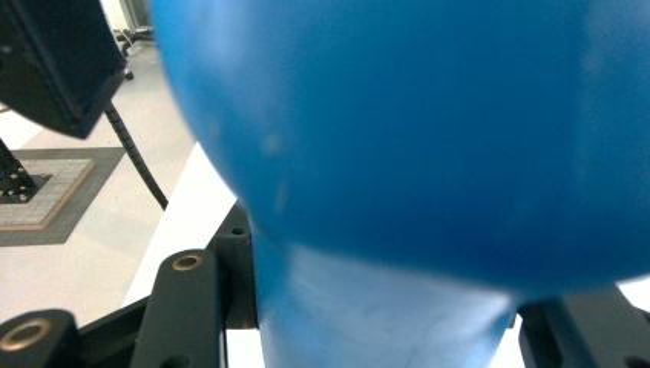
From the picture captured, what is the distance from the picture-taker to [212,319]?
0.060 meters

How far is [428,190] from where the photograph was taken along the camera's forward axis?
4.4 centimetres

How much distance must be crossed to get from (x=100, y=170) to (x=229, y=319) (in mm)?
1926

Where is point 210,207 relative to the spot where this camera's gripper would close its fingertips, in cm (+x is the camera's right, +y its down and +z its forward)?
(-12.9, 1.9, 24.0)

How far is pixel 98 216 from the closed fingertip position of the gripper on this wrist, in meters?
1.659

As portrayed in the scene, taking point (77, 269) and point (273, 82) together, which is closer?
point (273, 82)

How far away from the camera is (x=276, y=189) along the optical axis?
0.050m

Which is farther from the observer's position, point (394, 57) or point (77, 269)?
point (77, 269)

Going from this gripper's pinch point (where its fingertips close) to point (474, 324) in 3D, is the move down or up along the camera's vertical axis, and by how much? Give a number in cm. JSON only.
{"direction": "down", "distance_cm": 2.1}

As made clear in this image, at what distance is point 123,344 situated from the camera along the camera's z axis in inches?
2.63

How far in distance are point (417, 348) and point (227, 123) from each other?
0.058 metres

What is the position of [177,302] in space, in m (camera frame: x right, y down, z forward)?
(-0.028, 0.023, 0.063)

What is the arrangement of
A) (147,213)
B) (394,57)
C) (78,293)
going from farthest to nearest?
(147,213), (78,293), (394,57)

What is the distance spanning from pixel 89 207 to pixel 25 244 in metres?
0.253

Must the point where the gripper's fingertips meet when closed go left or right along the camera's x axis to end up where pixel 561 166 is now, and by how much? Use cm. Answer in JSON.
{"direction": "right", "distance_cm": 2.0}

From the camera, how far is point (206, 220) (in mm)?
339

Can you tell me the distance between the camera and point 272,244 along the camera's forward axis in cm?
6.2

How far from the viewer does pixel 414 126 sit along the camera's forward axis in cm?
4.0

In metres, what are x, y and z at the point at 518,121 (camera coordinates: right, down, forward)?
(0.023, -0.007, 0.039)

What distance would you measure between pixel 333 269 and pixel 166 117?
228.0 centimetres

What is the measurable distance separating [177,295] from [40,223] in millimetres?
1780

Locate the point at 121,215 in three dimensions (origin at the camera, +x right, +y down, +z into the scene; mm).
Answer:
(-882, 139, 1442)

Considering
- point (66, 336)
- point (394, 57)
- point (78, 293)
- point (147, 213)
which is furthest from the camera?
point (147, 213)

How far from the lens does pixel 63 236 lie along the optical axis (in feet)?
4.404

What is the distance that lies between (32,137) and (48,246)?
959 mm

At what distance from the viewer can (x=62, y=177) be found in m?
1.626

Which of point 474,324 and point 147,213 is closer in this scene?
point 474,324
